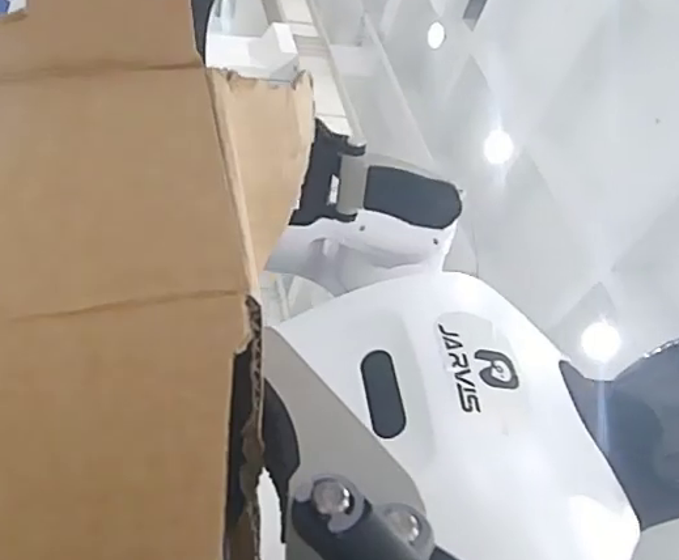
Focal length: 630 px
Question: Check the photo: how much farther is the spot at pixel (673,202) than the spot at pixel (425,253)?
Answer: 379.6 centimeters

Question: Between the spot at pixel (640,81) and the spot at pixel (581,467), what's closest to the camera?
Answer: the spot at pixel (581,467)

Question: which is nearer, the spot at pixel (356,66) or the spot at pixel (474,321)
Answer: the spot at pixel (474,321)

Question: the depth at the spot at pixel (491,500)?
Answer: 39.5 centimeters

